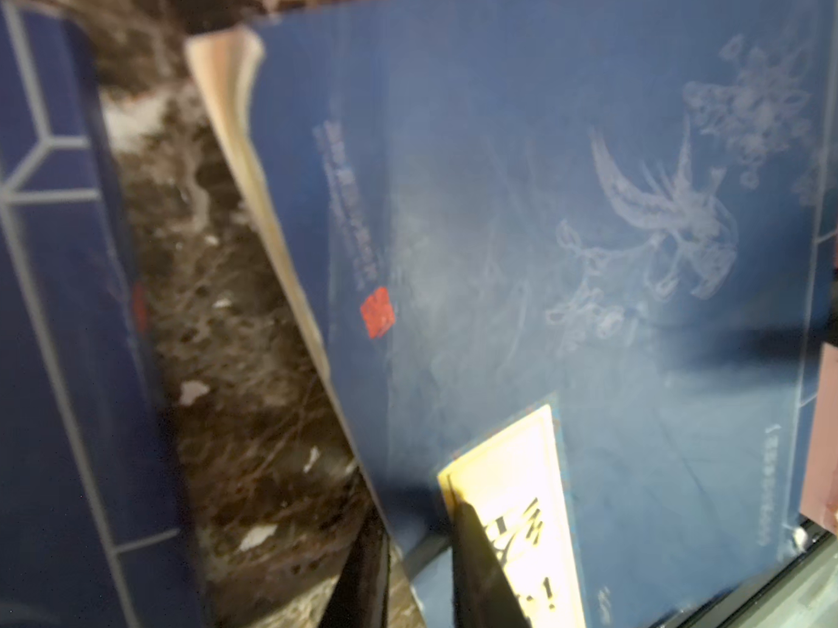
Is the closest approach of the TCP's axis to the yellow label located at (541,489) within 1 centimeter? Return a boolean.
False
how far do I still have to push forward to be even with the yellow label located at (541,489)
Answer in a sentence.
Ignoring sideways offset, the yellow label located at (541,489) is ahead of the fingertips along the gripper's pointing direction by 0.8 centimeters.
